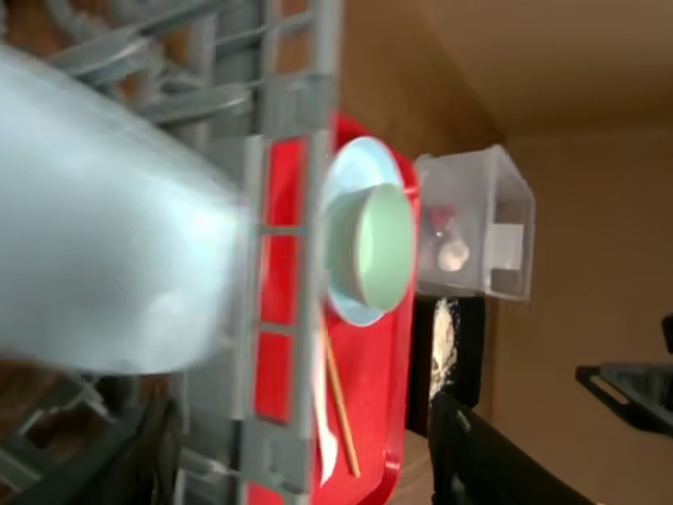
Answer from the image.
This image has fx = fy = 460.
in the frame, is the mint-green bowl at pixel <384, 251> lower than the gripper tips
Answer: No.
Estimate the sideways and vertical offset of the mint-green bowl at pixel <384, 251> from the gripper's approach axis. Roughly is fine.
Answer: Move 8 centimeters to the right and 13 centimeters down.
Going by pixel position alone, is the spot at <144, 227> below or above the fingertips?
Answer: The spot at <144, 227> appears above the fingertips in the shot.
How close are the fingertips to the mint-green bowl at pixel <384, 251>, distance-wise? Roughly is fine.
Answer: Something like 39 centimeters.
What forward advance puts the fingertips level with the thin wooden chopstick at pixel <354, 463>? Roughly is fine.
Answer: About 26 centimeters along the axis.
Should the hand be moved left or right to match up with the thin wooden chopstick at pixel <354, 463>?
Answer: From what I can see, right.
